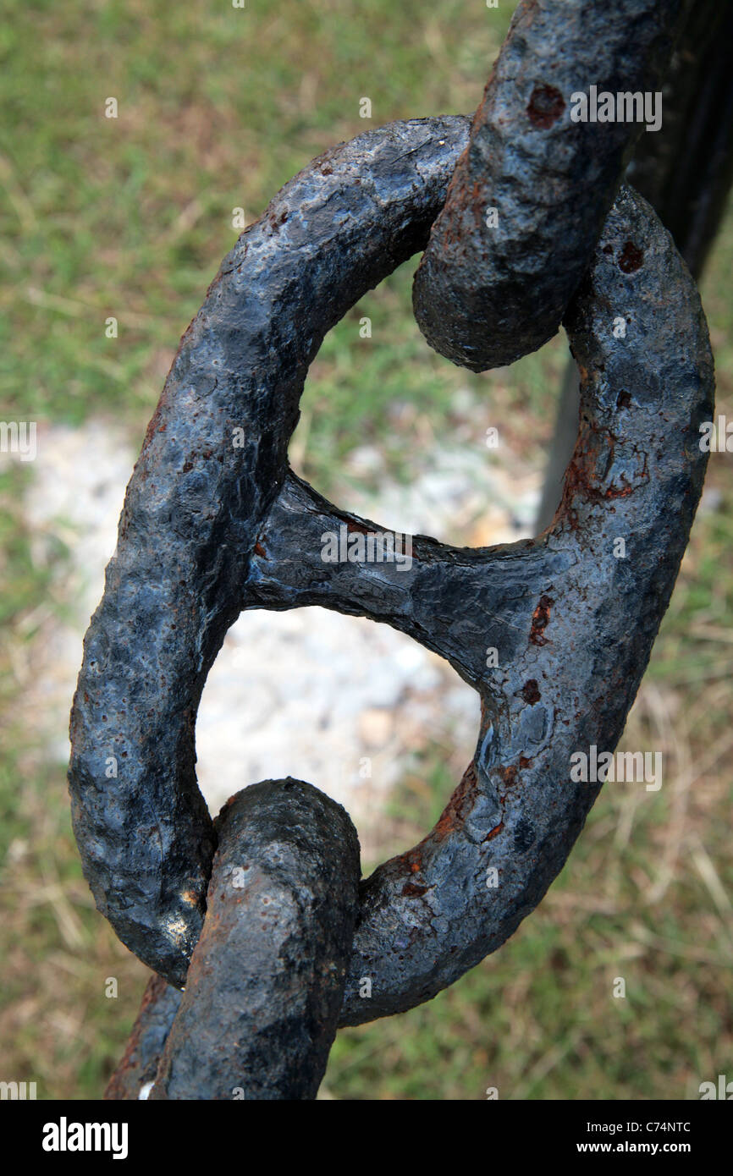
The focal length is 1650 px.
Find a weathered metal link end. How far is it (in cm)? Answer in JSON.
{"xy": [267, 952], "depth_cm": 50.8}
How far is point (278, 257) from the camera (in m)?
0.531
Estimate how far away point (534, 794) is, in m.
0.549
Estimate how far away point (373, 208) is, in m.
0.536
